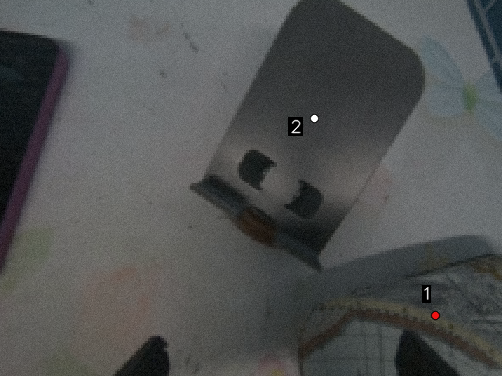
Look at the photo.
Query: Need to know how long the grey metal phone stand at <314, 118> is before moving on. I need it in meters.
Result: close to 0.122 metres
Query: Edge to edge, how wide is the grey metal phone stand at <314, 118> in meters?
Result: I'd say 0.068 metres.
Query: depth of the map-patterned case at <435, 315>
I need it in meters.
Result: The depth is 0.150 metres.
